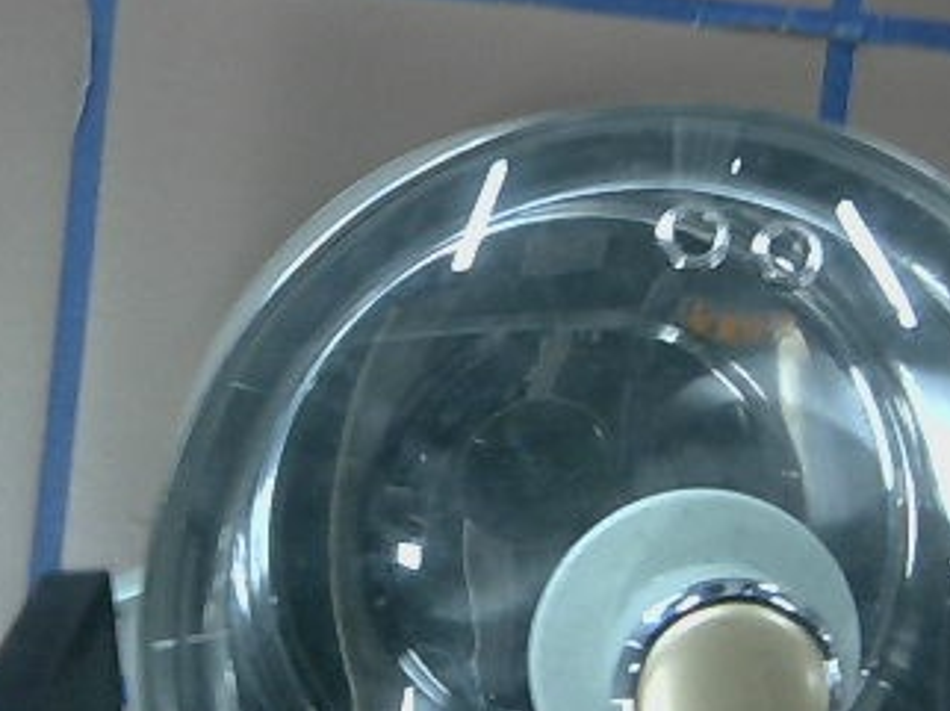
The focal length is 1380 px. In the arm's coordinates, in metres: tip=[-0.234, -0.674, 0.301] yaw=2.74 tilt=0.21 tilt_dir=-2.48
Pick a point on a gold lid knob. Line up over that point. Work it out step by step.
Gold lid knob: at (736, 691)
Spot straight below the gripper: (394, 366)
Offset right in the image ~ 0.054 m
Offset up in the image ~ -0.045 m
Image right, in the arm's axes = (cos(yaw), sin(yaw)) = (cos(2.74), sin(2.74)) = (-0.920, 0.391)
Image up, in the arm's axes = (-sin(yaw), cos(yaw)) = (-0.391, -0.920)
Move = offset right * image right + offset up * image up = 0.054 * (-0.920, 0.391) + (-0.045) * (-0.391, -0.920) = (-0.032, 0.063) m
Goal = tip + move = (-0.234, -0.674) + (-0.032, 0.063) = (-0.266, -0.611) m
Distance to move = sqrt((-0.032)**2 + 0.063**2) = 0.071 m
Already lined up (within 0.02 m)? 0.071 >= 0.02, so no
